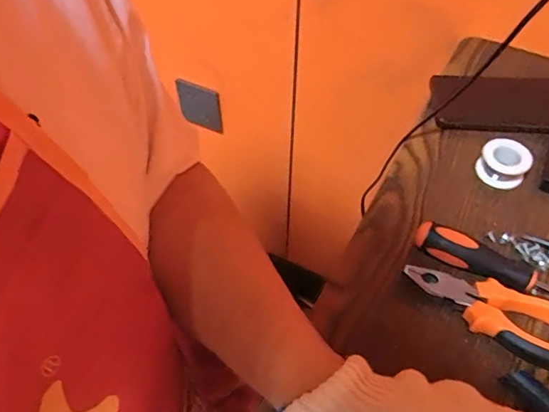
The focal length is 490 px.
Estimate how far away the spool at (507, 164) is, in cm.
44.9
